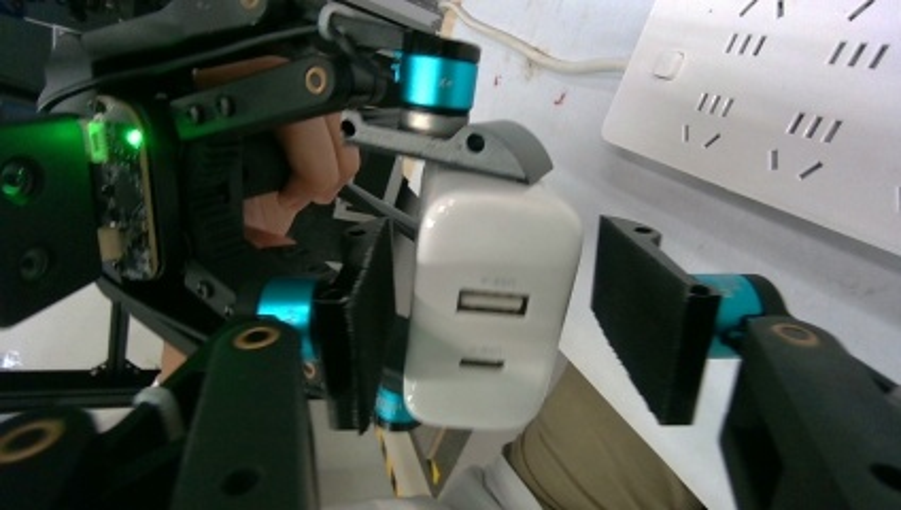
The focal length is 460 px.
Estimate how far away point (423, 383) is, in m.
0.072
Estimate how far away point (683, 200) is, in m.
0.237
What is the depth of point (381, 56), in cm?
8.6
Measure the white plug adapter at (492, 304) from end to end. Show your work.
Real span ≈ 3.9 cm
Edges: (481, 427), (505, 182)
Span in the image = √((505 − 481)² + (427 − 182)²) = 246 px
